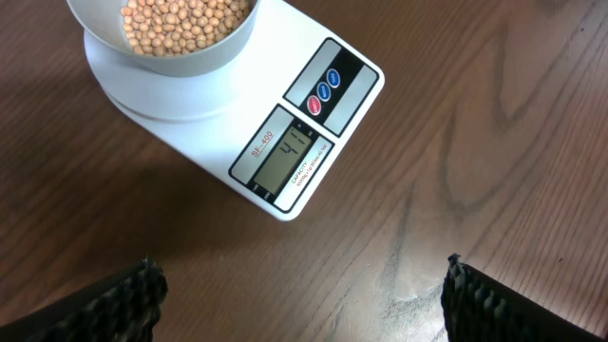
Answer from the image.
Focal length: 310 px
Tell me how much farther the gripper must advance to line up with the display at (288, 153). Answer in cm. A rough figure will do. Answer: 15 cm
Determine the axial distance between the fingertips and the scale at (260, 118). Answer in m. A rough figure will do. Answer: 0.16 m
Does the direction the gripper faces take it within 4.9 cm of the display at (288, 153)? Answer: yes
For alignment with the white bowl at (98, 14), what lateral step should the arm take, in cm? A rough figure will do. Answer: left 13 cm
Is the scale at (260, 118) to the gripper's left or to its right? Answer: left
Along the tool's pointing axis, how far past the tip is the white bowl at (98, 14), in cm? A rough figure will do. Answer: 14 cm
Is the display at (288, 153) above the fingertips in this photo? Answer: yes
